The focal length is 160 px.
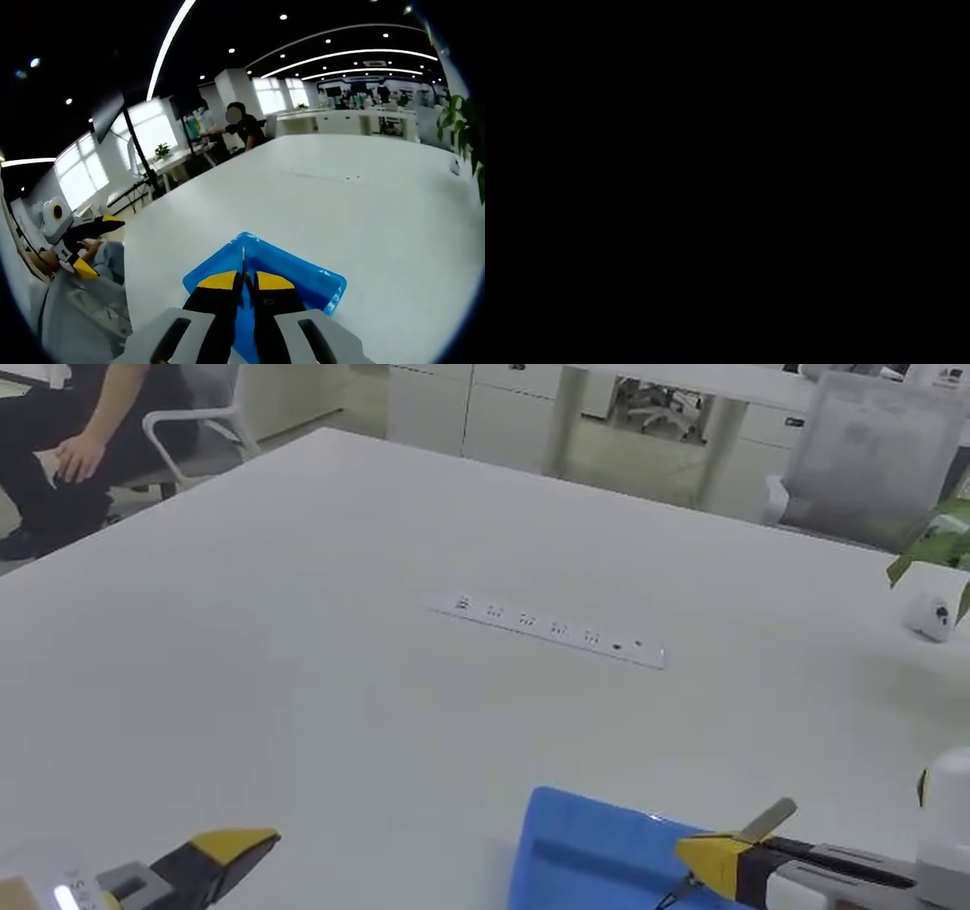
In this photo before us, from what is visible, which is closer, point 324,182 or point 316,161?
point 324,182

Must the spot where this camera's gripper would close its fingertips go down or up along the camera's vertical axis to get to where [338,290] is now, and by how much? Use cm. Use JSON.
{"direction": "down", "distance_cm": 3.1}

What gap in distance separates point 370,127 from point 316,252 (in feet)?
10.87

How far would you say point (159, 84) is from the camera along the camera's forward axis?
9.538ft

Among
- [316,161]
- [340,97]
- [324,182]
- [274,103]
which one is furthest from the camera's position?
[274,103]

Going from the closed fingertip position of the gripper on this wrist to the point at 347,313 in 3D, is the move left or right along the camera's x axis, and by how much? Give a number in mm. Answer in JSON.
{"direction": "right", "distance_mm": 119}

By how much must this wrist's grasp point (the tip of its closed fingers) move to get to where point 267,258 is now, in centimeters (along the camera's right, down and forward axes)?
(2.8, 3.0, 8.7)

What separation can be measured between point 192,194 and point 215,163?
1821 mm

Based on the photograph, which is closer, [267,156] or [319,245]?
[319,245]

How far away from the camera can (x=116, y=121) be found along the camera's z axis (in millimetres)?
2780

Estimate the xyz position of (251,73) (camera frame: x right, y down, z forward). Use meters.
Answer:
(0.235, -3.911, 4.109)

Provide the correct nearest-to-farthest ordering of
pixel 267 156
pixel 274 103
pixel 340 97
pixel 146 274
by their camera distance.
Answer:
1. pixel 146 274
2. pixel 267 156
3. pixel 340 97
4. pixel 274 103

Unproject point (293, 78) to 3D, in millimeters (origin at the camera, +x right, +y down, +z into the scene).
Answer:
(2062, -4867, 5235)

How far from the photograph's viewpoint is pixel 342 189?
1.125 ft

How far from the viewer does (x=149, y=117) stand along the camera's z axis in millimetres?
3326

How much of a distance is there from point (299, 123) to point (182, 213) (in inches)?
130.96

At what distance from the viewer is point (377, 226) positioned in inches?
8.25

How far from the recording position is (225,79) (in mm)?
3241

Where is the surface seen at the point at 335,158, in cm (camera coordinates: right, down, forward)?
(33.4, -12.9, 51.3)

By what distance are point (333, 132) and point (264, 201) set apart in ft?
7.92

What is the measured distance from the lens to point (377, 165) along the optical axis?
1.235 ft

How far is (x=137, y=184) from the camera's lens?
692 millimetres

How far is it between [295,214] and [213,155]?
227.8cm

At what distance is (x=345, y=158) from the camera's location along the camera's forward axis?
1.599 feet

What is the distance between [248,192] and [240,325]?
370 mm

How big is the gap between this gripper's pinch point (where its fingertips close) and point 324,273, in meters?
0.08

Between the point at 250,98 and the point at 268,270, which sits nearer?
the point at 268,270
